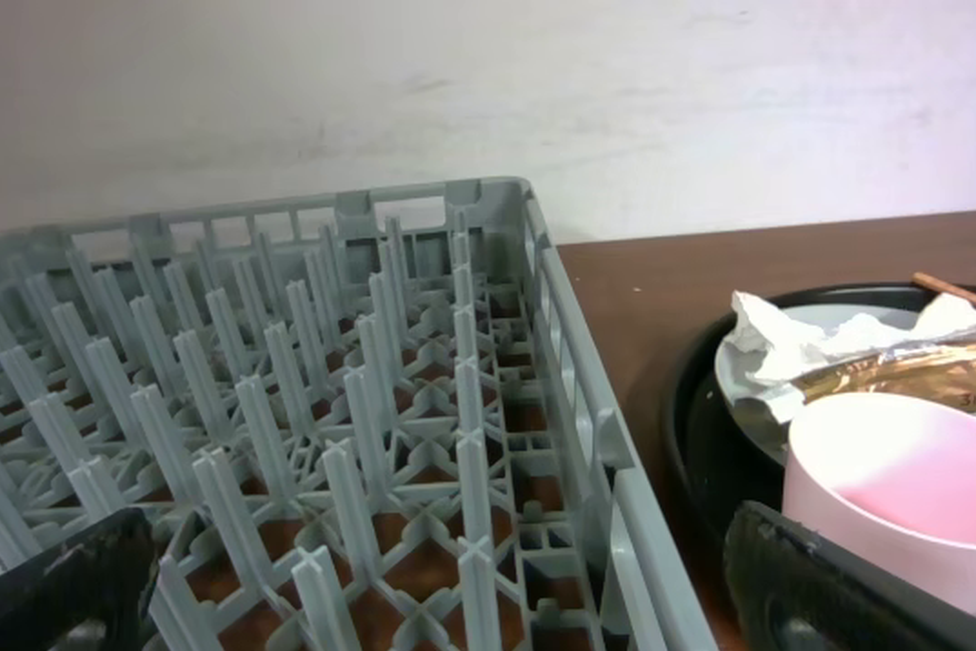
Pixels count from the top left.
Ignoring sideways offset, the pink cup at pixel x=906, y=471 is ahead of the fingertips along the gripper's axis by 11.3 centimetres.
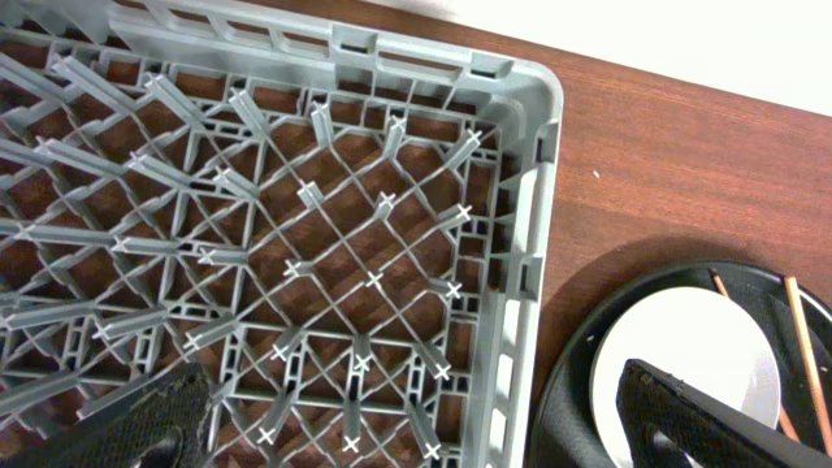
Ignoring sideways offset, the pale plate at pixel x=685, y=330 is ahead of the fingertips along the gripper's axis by 24.3 centimetres.
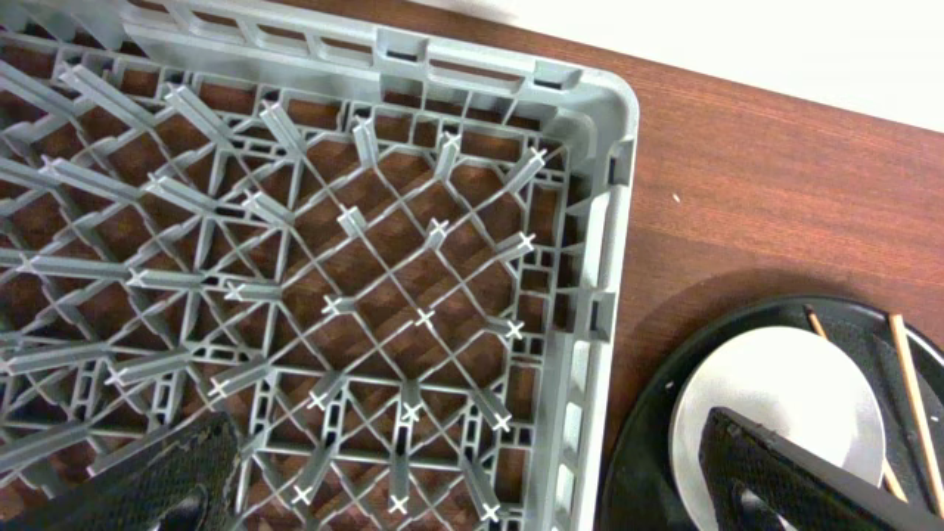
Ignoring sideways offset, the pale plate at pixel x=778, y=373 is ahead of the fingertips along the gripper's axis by 24.4 centimetres.
